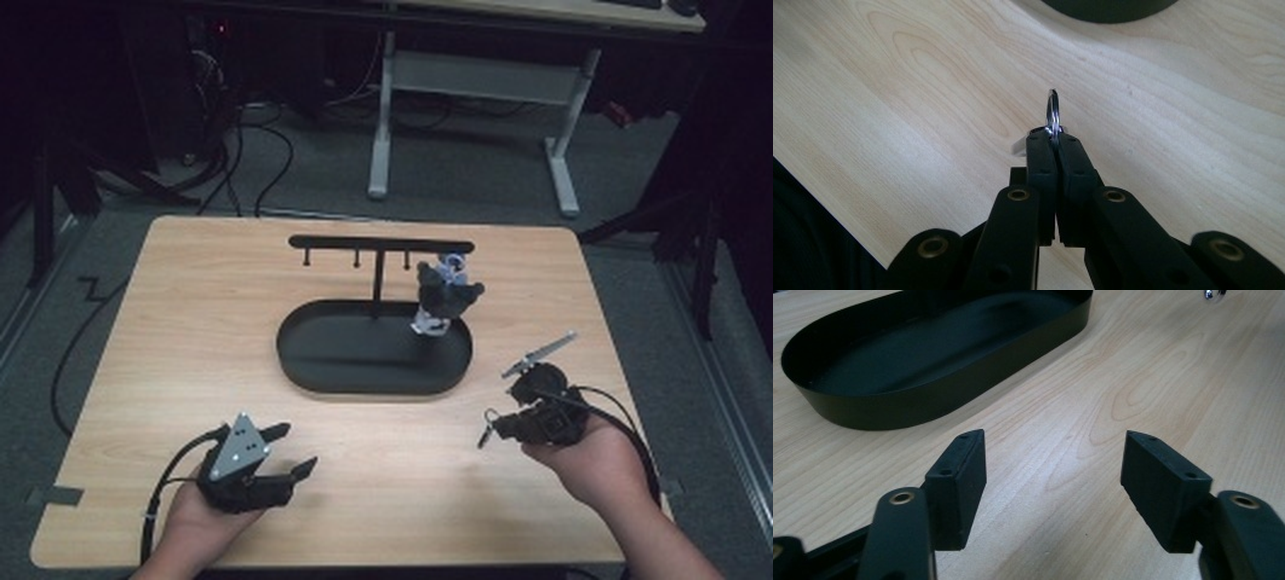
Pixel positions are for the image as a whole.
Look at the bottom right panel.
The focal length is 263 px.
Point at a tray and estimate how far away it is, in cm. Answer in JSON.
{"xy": [893, 404], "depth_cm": 16.4}
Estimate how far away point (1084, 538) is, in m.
0.130
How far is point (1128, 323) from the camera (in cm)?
28.5
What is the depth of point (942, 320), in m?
0.285
